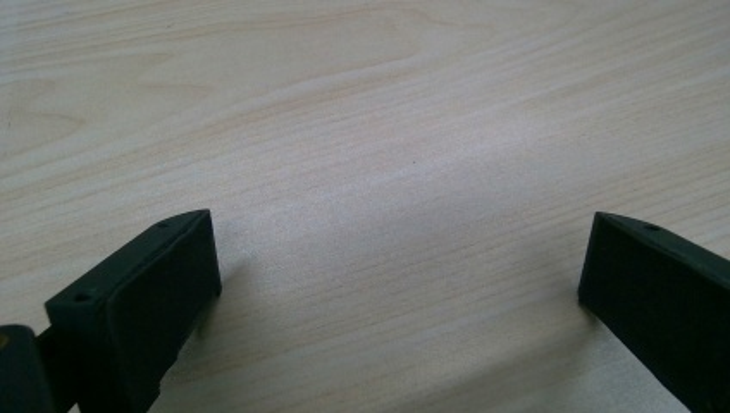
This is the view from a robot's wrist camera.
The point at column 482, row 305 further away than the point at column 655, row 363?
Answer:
Yes.
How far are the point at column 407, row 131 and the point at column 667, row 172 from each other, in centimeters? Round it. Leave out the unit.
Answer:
8
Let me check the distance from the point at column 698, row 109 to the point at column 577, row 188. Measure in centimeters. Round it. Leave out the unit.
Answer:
6
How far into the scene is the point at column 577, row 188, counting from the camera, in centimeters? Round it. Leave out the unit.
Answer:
11
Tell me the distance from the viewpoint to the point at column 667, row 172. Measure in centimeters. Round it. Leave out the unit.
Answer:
12
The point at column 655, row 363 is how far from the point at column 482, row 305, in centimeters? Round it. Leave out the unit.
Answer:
4
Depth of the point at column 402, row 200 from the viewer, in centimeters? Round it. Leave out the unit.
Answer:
11
